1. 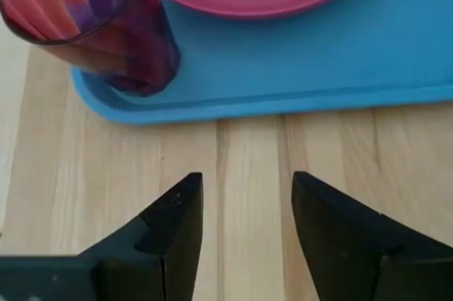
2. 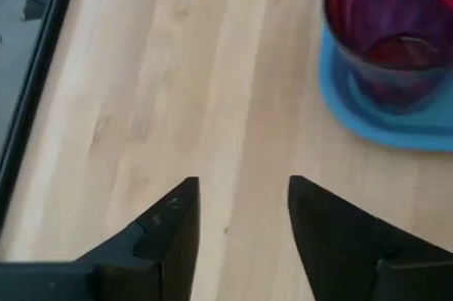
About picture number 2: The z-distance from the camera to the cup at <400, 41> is 25.4 centimetres.
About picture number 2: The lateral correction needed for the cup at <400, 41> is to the right.
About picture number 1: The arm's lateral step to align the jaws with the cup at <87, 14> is 11.0 centimetres left.
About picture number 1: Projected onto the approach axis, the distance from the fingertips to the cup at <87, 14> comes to 17.0 centimetres.
